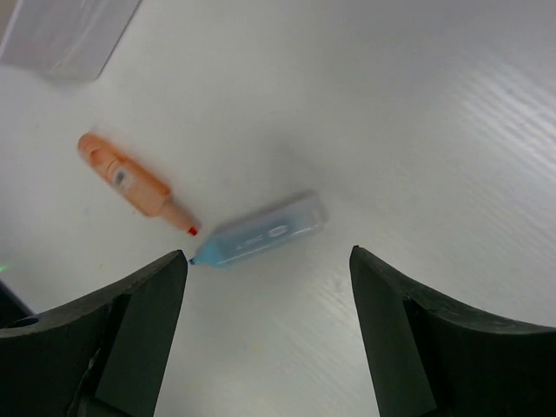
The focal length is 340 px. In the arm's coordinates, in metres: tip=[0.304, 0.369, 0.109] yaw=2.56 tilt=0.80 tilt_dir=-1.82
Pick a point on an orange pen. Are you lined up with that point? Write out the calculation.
Orange pen: at (142, 188)
Spot straight below the gripper: (310, 226)
Offset right in the image ≈ -0.122 m
Offset up in the image ≈ 0.023 m
Image right, in the arm's axes = (cos(yaw), sin(yaw)) = (cos(2.56), sin(2.56)) = (-0.836, 0.549)
Image up, in the arm's axes = (-sin(yaw), cos(yaw)) = (-0.549, -0.836)
Move = offset right · image right + offset up · image up = -0.122 · (-0.836, 0.549) + 0.023 · (-0.549, -0.836) = (0.089, -0.086) m
Target = tip + move = (0.304, 0.369) + (0.089, -0.086) = (0.393, 0.283) m
Length of the move = √(0.089² + (-0.086)²) = 0.124 m
Lined up (within 0.02 m)? 0.124 ≥ 0.02, so no
